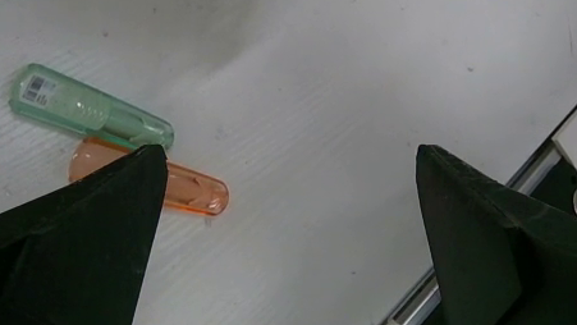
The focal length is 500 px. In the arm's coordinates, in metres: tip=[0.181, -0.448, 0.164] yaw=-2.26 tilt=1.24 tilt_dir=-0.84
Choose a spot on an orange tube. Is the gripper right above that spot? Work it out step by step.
Orange tube: pixel (182, 190)
Going straight down, the gripper lands at: (192, 207)
Gap right in the picture ~ -0.007 m
Gap up in the picture ~ 0.008 m
Picture right, in the arm's axes = (cos(yaw), sin(yaw)) = (cos(-2.26), sin(-2.26)) = (-0.636, -0.772)
Picture up, in the arm's axes = (-sin(yaw), cos(yaw)) = (0.772, -0.636)
Move = gap right * picture right + gap up * picture up = -0.007 * (-0.636, -0.772) + 0.008 * (0.772, -0.636) = (0.011, 0.000) m
Goal = tip + move = (0.181, -0.448) + (0.011, 0.000) = (0.192, -0.448) m
Distance to move = sqrt(0.011**2 + 0.000**2) = 0.011 m
Lined up (within 0.02 m)? 0.011 < 0.02, so yes
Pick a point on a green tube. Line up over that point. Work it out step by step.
Green tube: pixel (86, 108)
Going straight down, the gripper lands at: (192, 207)
Gap right in the picture ~ -0.061 m
Gap up in the picture ~ 0.048 m
Picture right, in the arm's axes = (cos(yaw), sin(yaw)) = (cos(-2.26), sin(-2.26)) = (-0.636, -0.772)
Picture up, in the arm's axes = (-sin(yaw), cos(yaw)) = (0.772, -0.636)
Move = gap right * picture right + gap up * picture up = -0.061 * (-0.636, -0.772) + 0.048 * (0.772, -0.636) = (0.076, 0.017) m
Goal = tip + move = (0.181, -0.448) + (0.076, 0.017) = (0.257, -0.431) m
Distance to move = sqrt(0.076**2 + 0.017**2) = 0.078 m
Lined up before the move (within 0.02 m)? 0.078 >= 0.02, so no
